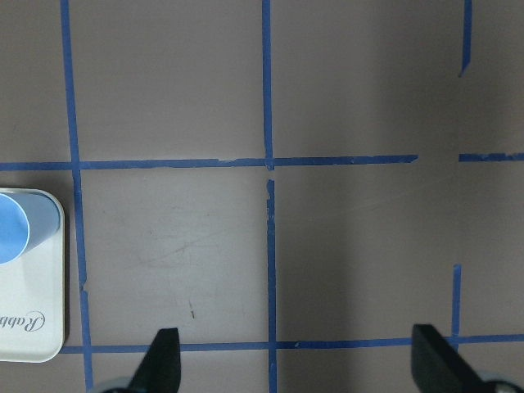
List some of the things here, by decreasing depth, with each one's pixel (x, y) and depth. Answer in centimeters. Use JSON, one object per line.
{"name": "white rectangular tray", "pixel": [32, 286], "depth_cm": 48.1}
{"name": "light blue cup", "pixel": [27, 220], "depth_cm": 38.9}

